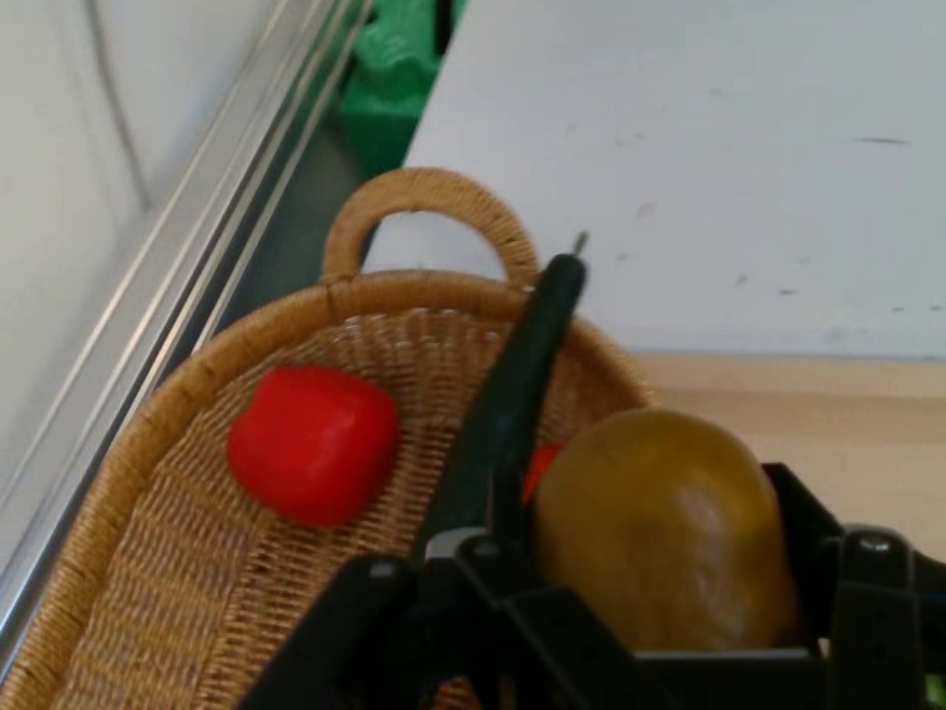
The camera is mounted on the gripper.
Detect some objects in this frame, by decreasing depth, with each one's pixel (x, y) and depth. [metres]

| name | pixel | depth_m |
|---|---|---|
| green plastic object | [398, 59] | 0.762 |
| wicker basket | [167, 587] | 0.418 |
| red tomato | [314, 445] | 0.389 |
| dark green cucumber | [491, 451] | 0.360 |

